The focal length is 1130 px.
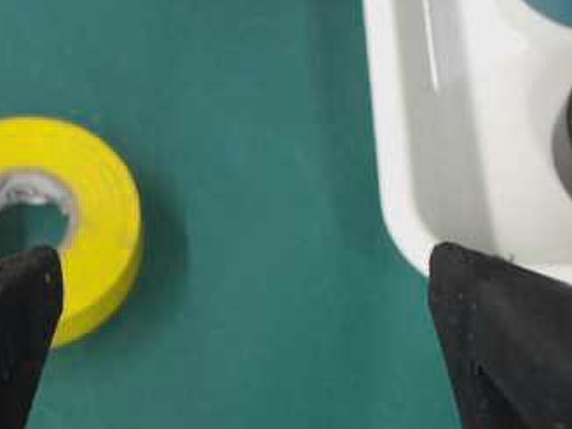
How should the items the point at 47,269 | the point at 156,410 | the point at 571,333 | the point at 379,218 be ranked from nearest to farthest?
the point at 571,333 → the point at 47,269 → the point at 156,410 → the point at 379,218

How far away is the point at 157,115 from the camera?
38.0 centimetres

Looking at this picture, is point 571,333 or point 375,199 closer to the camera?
point 571,333

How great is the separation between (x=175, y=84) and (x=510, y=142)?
114 mm

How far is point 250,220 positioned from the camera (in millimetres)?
364

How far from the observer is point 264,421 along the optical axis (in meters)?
0.334

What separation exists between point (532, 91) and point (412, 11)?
5.0 centimetres

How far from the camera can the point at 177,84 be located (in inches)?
15.20

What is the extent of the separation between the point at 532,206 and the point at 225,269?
102 millimetres

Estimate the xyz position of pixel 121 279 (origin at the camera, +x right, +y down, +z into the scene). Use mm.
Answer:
(-49, 19, 337)

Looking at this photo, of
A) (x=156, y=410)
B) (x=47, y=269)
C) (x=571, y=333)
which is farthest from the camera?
(x=156, y=410)

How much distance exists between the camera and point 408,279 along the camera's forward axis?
357 mm

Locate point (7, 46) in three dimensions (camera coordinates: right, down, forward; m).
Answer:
(-0.096, -0.058, 0.390)

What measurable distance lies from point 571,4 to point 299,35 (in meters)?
0.094

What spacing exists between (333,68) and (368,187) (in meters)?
0.047

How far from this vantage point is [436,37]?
0.399 m

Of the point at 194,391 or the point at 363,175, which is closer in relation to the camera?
the point at 194,391

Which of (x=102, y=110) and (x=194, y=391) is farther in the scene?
(x=102, y=110)

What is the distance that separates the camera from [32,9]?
1.302 ft

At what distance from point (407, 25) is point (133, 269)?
0.121 meters

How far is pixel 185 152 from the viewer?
374 mm

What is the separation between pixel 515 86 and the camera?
1.284 ft

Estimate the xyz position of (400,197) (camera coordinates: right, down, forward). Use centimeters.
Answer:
(3.3, -0.5, 32.8)
